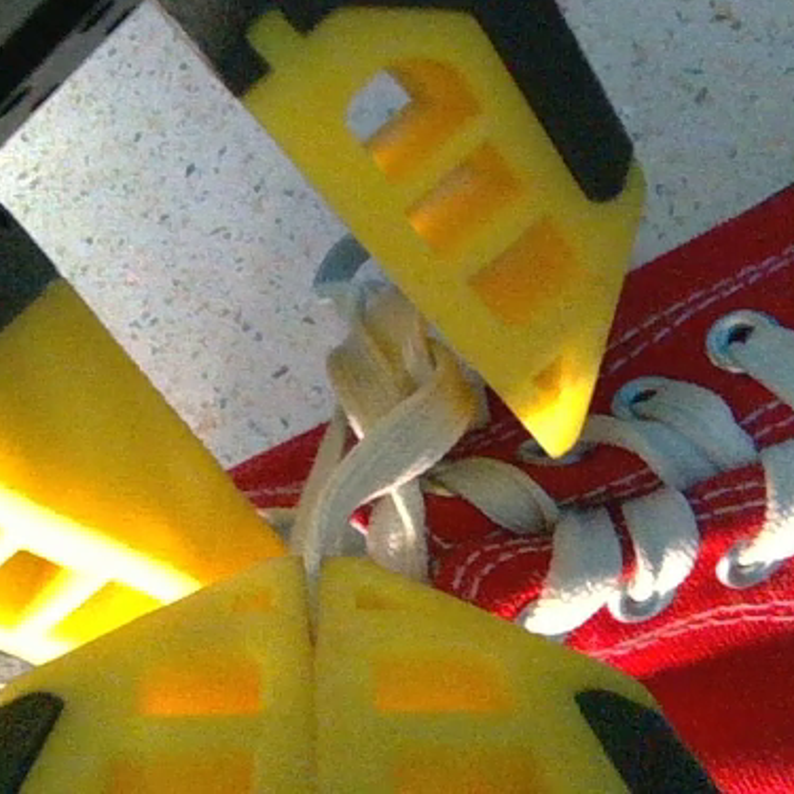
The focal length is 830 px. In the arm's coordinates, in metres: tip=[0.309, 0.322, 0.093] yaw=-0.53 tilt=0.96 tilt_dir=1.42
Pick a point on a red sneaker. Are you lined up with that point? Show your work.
Red sneaker: pixel (754, 540)
Where the gripper would land if lowered vertically: (515, 621)
Gap right in the image ≈ 0.045 m
Gap up in the image ≈ 0.007 m
Image right, in the arm's axes = (cos(yaw), sin(yaw)) = (cos(-0.53), sin(-0.53)) = (0.863, -0.506)
Image up, in the arm's axes = (-sin(yaw), cos(yaw)) = (0.506, 0.863)
Move = gap right · image right + gap up · image up = 0.045 · (0.863, -0.506) + 0.007 · (0.506, 0.863) = (0.042, -0.017) m
Goal = tip + move = (0.309, 0.322) + (0.042, -0.017) = (0.351, 0.305) m
Distance to move = √(0.042² + (-0.017)²) = 0.045 m
Lined up (within 0.02 m)? 0.045 ≥ 0.02, so no
